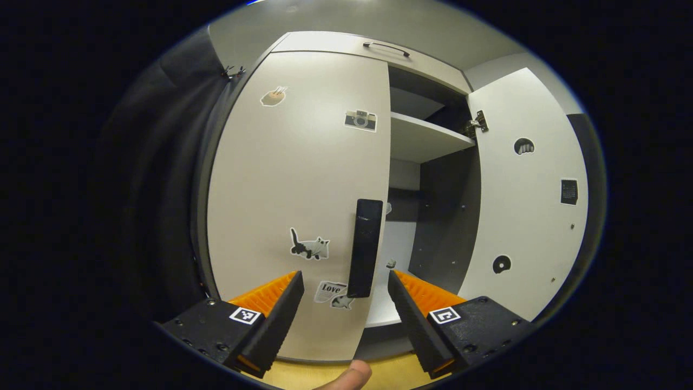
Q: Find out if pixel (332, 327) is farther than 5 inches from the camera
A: yes
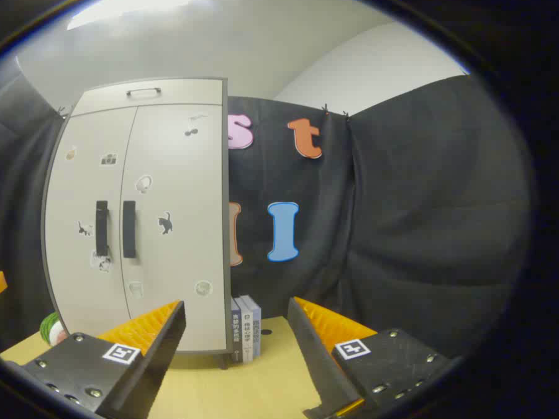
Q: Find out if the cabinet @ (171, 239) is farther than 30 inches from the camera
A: no
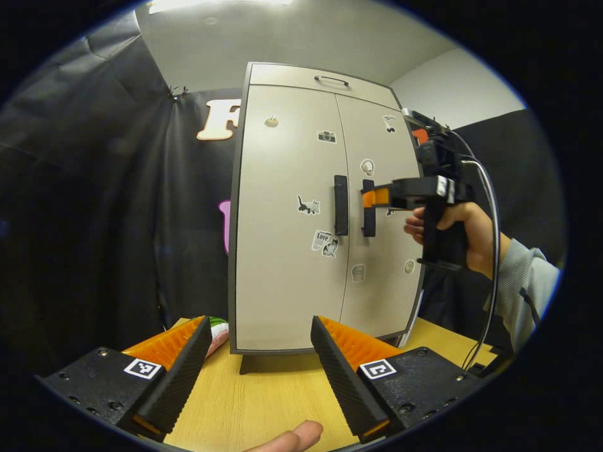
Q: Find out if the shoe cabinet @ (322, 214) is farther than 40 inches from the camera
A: no
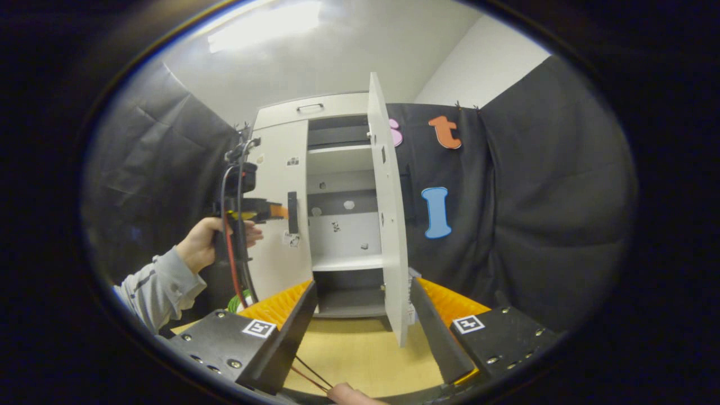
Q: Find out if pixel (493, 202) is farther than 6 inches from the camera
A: yes
